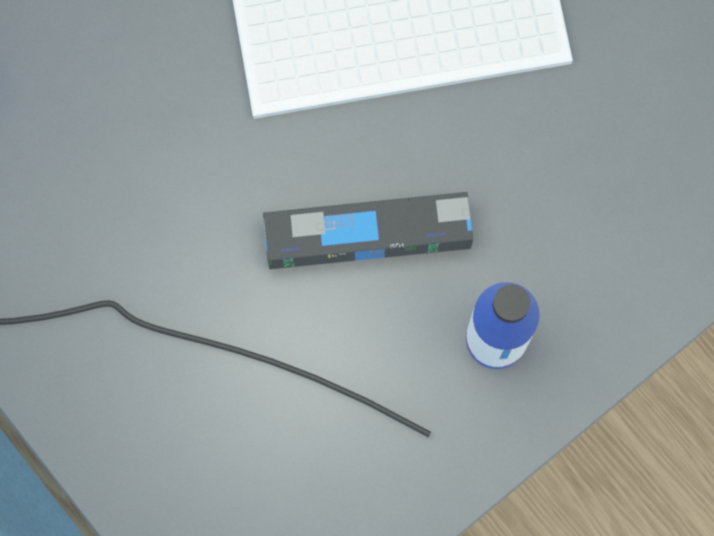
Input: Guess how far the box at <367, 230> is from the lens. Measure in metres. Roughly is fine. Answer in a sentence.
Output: The box at <367, 230> is at a depth of 1.6 meters.
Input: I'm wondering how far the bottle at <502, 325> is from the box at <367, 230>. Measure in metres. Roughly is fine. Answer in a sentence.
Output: The box at <367, 230> and the bottle at <502, 325> are 0.2 meters apart.
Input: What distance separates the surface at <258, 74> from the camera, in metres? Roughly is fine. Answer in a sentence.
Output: Relative to the camera, the surface at <258, 74> sits at a depth of 1.7 meters.
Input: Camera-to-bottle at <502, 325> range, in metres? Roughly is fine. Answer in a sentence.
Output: In this image, the depth of the bottle at <502, 325> is roughly 1.5 meters.
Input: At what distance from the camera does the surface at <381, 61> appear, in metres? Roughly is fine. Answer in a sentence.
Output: The z-distance from the camera to the surface at <381, 61> is 1.7 meters.
